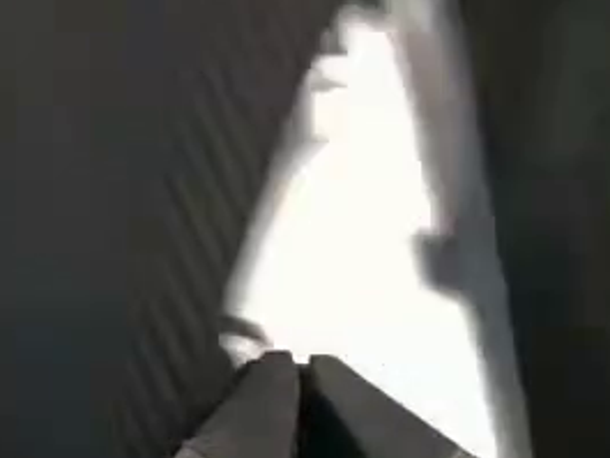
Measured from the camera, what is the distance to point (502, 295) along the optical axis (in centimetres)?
21.4

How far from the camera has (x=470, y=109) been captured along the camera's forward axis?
0.711ft

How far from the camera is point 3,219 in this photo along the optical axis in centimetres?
11.1

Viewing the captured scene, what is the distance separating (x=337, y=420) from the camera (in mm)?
83

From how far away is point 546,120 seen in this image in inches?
8.36

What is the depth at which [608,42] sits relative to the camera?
21.3 cm

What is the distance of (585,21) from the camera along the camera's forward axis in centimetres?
21.3
